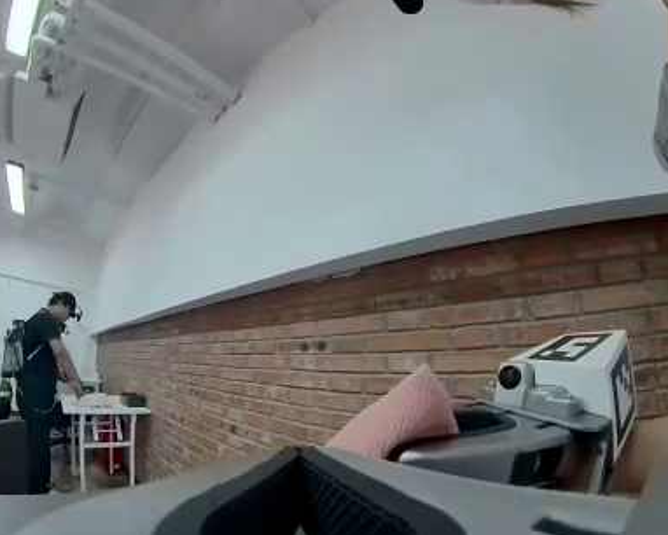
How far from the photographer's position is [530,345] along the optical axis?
534 mm

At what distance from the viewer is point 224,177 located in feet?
4.43

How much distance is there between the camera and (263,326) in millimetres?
1027

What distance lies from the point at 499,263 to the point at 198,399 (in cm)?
141.6

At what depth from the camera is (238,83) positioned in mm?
1769

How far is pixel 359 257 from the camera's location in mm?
748

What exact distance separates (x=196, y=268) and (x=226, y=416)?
0.76m

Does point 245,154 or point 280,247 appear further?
point 245,154

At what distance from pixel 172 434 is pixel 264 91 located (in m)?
2.14

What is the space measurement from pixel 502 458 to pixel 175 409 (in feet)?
5.67

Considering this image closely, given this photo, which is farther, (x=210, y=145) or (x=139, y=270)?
(x=139, y=270)

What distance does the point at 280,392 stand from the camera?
875mm

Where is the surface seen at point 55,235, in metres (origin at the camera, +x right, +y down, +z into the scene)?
(-4.566, -0.787, 3.050)

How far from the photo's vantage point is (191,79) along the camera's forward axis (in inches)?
56.34

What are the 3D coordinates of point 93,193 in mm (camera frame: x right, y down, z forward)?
(-3112, -1149, 2692)

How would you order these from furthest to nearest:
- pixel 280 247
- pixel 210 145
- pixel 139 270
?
pixel 139 270, pixel 210 145, pixel 280 247

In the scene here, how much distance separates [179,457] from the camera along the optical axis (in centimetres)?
111.9

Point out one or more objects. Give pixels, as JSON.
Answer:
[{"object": "cloth", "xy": [399, 409]}]
